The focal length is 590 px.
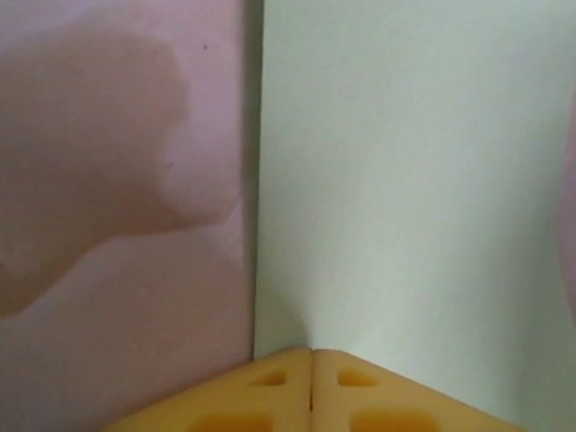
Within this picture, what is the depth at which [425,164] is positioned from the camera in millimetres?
104

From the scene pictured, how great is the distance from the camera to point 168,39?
0.066 meters

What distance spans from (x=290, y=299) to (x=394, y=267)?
2.5 centimetres

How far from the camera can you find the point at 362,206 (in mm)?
96

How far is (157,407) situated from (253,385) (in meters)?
0.013

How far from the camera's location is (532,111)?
125mm

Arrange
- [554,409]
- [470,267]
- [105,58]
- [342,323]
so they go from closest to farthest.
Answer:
1. [105,58]
2. [342,323]
3. [470,267]
4. [554,409]

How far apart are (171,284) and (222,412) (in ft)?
0.056

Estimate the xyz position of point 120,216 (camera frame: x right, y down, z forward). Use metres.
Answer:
(-0.019, 0.000, 0.068)

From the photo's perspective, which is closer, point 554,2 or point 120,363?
point 120,363

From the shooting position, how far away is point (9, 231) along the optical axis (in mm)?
60

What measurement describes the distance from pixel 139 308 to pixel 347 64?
0.044 m

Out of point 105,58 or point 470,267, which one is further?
point 470,267

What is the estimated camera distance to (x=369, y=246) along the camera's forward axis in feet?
0.327

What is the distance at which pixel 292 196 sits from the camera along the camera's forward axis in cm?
8.5

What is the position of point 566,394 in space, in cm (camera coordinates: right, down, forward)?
(7.4, 4.7, 15.6)

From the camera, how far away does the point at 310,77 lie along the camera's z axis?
8.0cm

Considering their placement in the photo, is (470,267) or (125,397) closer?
(125,397)

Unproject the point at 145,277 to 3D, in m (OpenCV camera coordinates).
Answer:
(-0.017, 0.007, 0.073)

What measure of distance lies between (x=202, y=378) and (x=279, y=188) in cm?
2.8

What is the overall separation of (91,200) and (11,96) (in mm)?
14

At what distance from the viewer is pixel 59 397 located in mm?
70

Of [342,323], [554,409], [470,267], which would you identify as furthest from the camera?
[554,409]
